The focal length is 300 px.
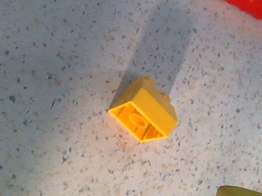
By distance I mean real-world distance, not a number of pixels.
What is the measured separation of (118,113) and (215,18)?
13.1cm

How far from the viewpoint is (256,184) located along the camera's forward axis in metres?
0.247

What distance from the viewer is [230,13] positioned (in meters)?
0.277

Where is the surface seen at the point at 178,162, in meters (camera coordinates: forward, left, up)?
(0.218, -0.033, -0.046)

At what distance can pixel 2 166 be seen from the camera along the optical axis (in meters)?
0.163

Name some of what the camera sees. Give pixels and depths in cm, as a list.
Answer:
- orange lego (143, 110): 18.5 cm

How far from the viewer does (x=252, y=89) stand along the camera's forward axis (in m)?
0.268

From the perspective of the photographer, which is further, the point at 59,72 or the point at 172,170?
the point at 172,170

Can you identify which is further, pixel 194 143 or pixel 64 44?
pixel 194 143

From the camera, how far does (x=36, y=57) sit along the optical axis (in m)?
0.185

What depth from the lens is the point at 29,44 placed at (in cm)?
18.5

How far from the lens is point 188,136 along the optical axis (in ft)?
0.741

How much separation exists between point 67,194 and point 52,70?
0.251 ft

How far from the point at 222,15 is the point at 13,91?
0.192m

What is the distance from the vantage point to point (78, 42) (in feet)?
0.659

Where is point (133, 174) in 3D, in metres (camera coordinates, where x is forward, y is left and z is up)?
(0.199, -0.001, -0.050)

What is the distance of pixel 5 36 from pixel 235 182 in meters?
0.196

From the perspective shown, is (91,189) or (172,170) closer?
(91,189)
